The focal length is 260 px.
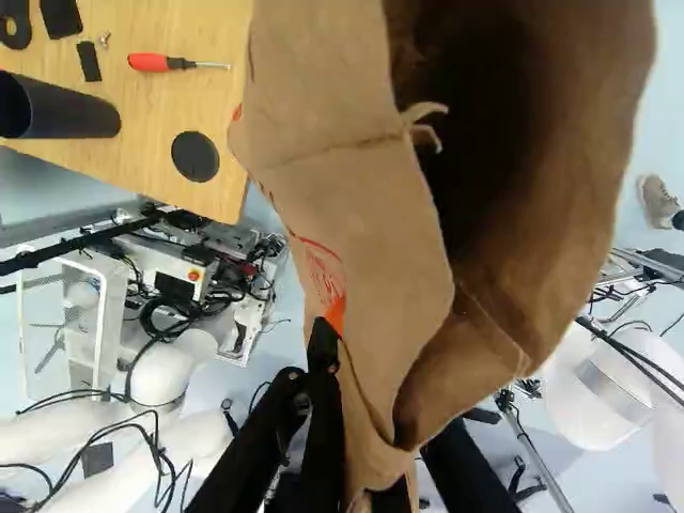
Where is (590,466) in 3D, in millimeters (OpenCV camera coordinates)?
(2125, 1773, 2156)

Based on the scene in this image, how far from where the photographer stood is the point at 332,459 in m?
0.089

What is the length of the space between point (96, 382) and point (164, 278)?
0.321 m

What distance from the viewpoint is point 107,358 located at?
2.284 ft

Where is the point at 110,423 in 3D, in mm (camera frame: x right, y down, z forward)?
(-458, 302, 476)

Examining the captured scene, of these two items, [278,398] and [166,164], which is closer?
[278,398]

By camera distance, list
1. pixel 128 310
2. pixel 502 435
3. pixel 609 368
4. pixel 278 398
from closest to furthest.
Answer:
pixel 278 398, pixel 609 368, pixel 128 310, pixel 502 435

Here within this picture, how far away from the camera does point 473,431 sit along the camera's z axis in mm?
1935

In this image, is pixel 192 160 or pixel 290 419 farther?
pixel 192 160

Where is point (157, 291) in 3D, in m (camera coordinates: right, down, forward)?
(-0.636, 0.083, 0.842)

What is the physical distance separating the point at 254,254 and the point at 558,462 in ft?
9.878

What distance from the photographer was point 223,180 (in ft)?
1.709

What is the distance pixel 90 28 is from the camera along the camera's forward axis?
42.4 cm

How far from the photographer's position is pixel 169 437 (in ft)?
1.532

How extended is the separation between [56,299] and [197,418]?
1.782 feet

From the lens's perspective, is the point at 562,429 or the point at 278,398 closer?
the point at 278,398

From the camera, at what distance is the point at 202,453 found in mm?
473

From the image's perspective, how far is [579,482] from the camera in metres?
2.234

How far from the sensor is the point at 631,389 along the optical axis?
0.378 meters

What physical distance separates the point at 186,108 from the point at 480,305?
60.9 cm

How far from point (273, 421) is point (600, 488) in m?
3.819

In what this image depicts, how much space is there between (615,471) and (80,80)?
13.255 ft

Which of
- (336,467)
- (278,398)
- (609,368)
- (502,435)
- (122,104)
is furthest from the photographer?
(502,435)
